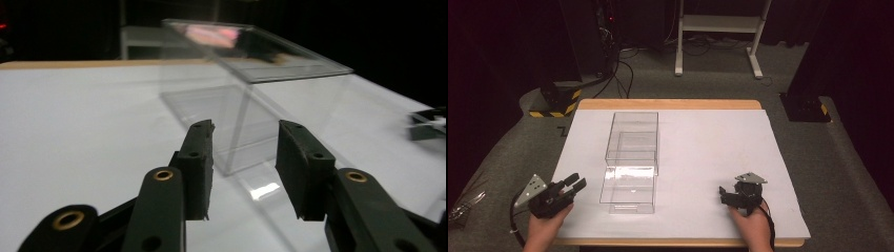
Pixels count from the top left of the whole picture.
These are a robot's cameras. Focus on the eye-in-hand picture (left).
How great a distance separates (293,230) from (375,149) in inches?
9.12

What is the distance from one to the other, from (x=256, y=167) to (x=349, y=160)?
143mm

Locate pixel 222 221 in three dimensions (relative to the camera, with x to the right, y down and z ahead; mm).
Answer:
(0, 84, 197)

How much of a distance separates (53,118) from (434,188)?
1.581 feet

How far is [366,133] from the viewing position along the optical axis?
384mm

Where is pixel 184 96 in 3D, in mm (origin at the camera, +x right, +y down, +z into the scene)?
(-47, -37, 289)

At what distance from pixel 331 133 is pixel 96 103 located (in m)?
0.35

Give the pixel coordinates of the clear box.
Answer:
(286, 94)

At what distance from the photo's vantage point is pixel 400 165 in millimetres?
323

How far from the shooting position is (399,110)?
0.51 m

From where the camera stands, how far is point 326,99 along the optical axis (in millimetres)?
274

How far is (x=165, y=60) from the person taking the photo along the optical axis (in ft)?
1.04

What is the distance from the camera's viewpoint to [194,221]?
7.59 inches

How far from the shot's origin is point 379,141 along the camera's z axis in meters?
0.37

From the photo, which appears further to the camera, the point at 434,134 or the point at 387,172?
the point at 434,134

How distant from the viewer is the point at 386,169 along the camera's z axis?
0.31 meters

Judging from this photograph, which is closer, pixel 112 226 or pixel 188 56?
pixel 112 226

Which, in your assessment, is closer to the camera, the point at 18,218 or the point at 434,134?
the point at 18,218
